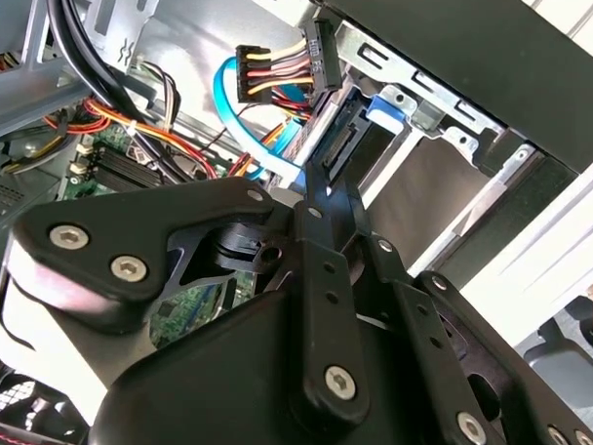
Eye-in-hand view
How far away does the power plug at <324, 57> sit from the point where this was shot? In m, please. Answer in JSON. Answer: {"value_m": 0.135}
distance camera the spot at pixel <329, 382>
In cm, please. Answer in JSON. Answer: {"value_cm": 6.3}
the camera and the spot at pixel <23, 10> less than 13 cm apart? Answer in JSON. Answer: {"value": false}
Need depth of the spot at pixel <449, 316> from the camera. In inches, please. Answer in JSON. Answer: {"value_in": 4.3}
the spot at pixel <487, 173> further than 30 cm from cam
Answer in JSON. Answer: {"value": false}
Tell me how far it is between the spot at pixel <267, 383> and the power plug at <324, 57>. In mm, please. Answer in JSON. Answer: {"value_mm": 111}
